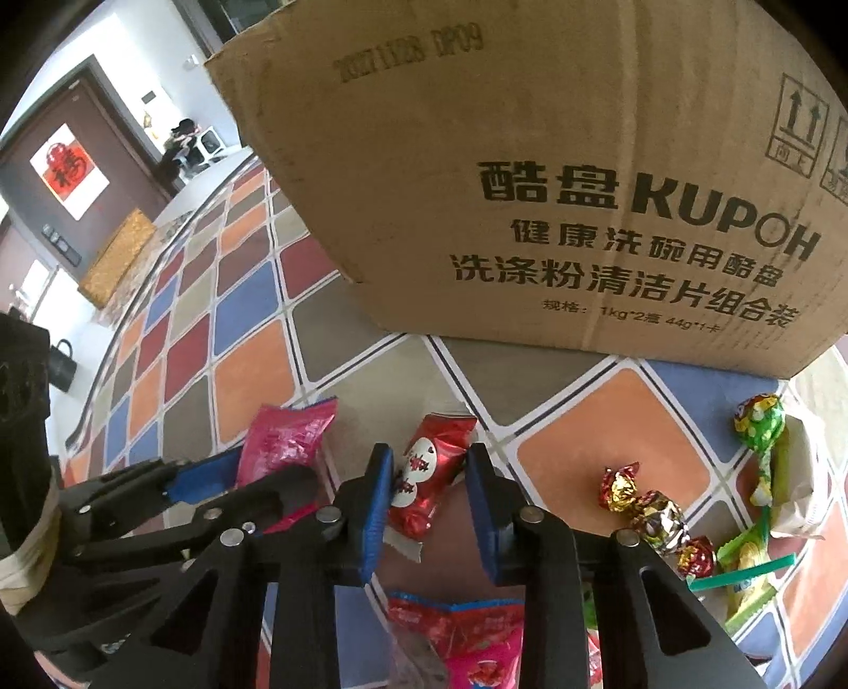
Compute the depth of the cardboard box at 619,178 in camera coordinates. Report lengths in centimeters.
5.6 cm
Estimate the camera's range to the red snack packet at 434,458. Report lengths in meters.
0.109 m
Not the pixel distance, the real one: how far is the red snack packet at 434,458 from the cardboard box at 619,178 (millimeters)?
100 mm
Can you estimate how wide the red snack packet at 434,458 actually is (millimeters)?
17 mm
